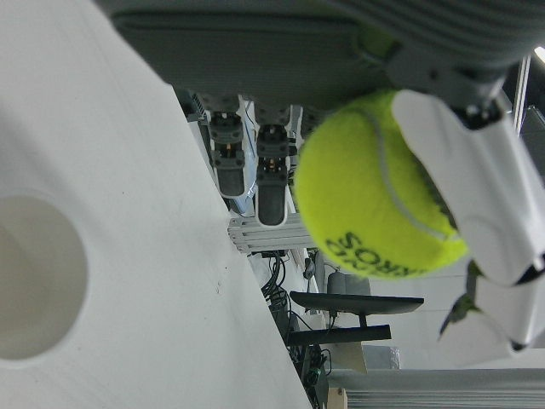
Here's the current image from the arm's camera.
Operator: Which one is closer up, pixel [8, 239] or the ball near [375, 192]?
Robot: The ball near [375, 192] is nearer the lens.
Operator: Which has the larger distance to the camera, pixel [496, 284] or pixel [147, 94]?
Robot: Pixel [147, 94].
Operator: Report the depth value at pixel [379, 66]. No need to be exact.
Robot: Maybe 10cm.
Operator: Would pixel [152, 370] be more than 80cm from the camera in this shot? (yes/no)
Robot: No.
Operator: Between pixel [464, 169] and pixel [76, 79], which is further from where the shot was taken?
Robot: Farther: pixel [76, 79]
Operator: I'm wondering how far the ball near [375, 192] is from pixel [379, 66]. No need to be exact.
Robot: Straight line: 5cm.
